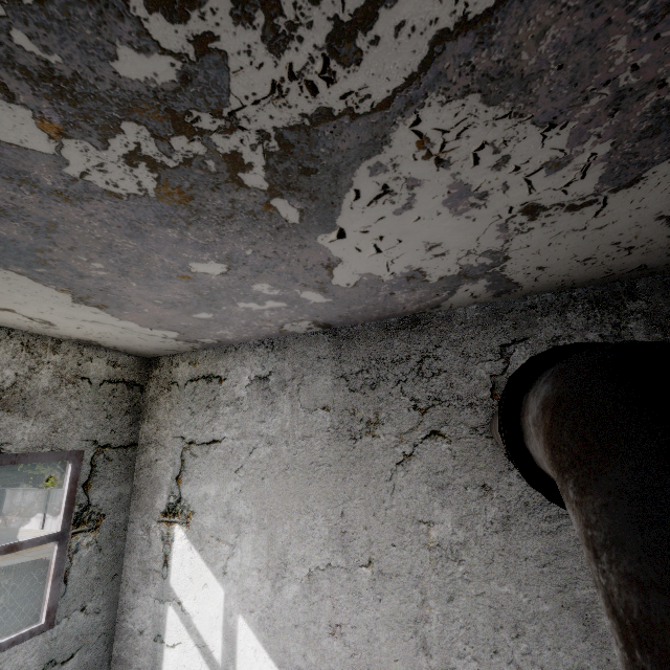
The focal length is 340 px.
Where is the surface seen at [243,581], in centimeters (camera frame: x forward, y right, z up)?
(512, -140, -377)

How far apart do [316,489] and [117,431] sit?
4.02 metres

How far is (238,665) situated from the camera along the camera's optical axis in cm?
484

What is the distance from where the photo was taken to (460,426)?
4.54 metres

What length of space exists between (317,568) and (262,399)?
8.69ft

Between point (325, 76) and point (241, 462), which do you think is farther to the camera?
point (241, 462)

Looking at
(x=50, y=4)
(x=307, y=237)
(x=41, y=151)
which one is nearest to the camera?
(x=50, y=4)

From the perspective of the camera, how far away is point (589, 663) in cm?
351

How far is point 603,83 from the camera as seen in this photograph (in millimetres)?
1782

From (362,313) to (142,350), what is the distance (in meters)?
4.45

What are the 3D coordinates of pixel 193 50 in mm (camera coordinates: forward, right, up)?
(1557, -659, 1321)

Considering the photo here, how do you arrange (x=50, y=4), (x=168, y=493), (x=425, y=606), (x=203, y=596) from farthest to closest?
(x=168, y=493)
(x=203, y=596)
(x=425, y=606)
(x=50, y=4)

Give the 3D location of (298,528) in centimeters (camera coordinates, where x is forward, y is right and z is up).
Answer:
(501, -54, -289)

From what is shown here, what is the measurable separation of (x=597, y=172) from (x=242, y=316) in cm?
423

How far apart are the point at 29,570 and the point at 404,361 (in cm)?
870

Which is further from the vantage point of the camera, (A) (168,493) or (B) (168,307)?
(A) (168,493)

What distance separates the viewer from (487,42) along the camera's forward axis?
1571mm

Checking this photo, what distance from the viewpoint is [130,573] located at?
5.92 metres

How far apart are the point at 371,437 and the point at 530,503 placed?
6.90 feet

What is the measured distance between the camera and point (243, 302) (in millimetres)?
4426

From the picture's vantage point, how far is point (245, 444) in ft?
18.7

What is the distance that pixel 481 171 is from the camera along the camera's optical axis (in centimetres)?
235

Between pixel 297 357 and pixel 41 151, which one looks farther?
pixel 297 357
